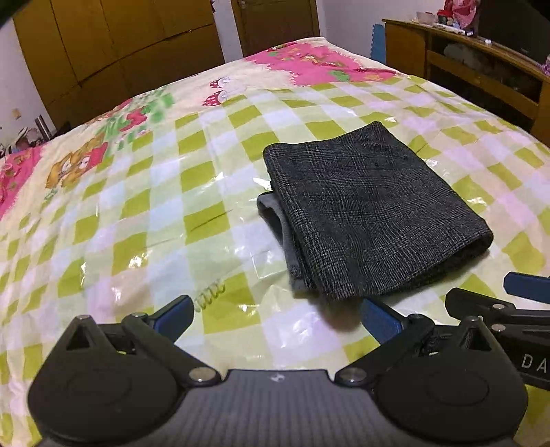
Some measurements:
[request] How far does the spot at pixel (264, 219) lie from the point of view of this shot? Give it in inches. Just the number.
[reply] 11.1
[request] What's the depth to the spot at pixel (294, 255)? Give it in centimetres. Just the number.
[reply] 23.1
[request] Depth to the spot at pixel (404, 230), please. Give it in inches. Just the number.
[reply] 9.3
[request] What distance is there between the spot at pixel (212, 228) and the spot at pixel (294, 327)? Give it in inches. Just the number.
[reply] 5.9
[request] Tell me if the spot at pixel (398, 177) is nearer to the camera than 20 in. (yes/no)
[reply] Yes
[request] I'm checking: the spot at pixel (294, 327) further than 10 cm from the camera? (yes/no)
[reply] Yes
